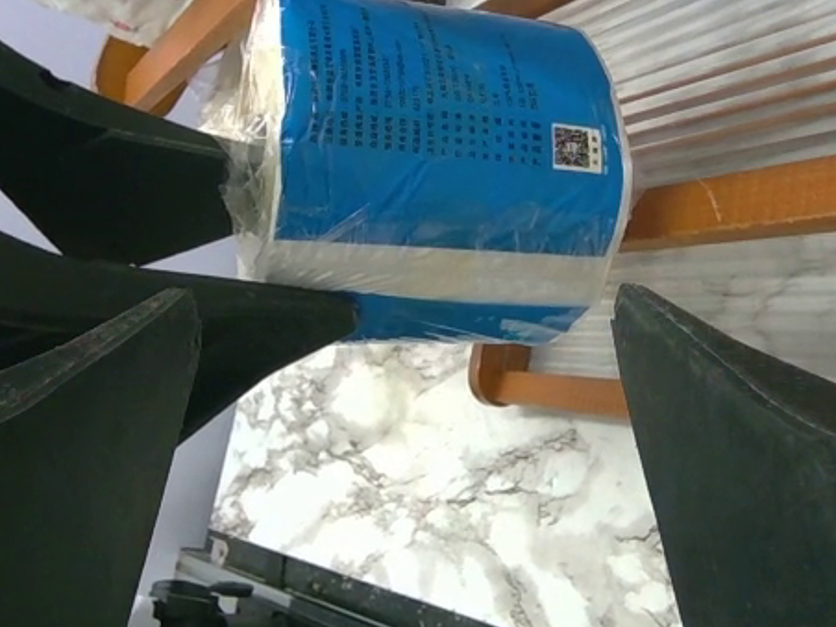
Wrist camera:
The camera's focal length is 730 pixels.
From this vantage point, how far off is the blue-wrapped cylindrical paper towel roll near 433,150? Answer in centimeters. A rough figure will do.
18 centimeters from the camera.

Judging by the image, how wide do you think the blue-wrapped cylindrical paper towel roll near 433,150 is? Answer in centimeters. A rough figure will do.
I'd estimate 11 centimeters.

